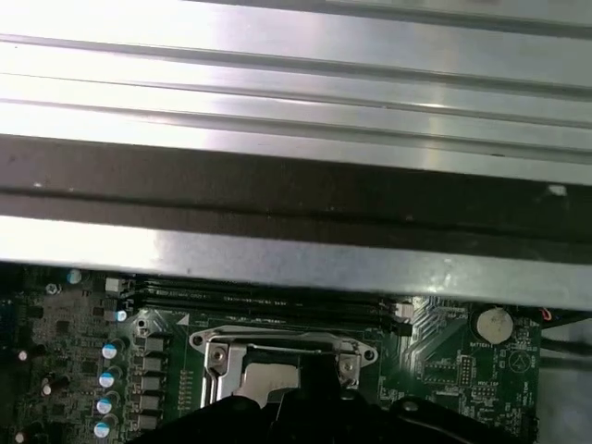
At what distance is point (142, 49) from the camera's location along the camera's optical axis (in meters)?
0.225

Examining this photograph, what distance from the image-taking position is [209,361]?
19.5 cm

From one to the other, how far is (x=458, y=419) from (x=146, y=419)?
16.2 cm

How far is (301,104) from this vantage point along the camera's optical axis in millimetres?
229

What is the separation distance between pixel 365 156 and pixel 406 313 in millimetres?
99

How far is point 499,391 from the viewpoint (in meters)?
0.202

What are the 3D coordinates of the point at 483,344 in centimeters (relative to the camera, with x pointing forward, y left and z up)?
(20.3, -10.5, -6.6)

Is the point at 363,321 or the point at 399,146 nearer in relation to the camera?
the point at 363,321

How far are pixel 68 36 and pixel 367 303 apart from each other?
24.0 cm

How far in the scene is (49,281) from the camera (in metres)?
0.200

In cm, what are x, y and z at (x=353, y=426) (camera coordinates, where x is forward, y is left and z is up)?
(9.4, -1.5, -5.2)

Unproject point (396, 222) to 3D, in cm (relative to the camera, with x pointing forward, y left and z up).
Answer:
(5.3, -1.5, 0.0)

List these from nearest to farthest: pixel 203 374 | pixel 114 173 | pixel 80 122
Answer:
pixel 114 173 → pixel 203 374 → pixel 80 122

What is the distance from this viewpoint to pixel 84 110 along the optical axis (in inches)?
8.86

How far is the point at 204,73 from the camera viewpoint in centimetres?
22.7

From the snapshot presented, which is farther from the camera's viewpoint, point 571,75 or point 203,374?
point 571,75

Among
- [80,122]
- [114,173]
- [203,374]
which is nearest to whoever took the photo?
[114,173]

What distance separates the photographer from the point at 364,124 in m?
0.229

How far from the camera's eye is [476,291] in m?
0.054

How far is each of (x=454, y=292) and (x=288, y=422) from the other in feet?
0.204

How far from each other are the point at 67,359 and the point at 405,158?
0.228m

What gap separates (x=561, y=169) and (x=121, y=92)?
282mm
